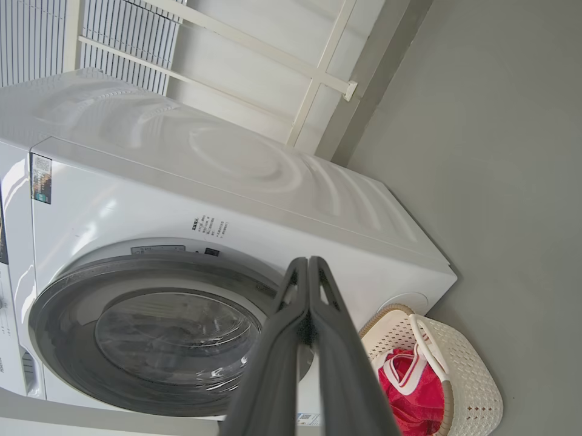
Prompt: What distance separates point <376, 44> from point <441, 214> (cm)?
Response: 80.0 cm.

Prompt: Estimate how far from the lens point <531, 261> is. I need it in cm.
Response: 44.4 cm.

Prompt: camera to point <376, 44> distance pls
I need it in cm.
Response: 115.1 cm.

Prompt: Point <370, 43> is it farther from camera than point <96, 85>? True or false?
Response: True.

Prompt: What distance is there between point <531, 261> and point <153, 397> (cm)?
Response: 76.3 cm.

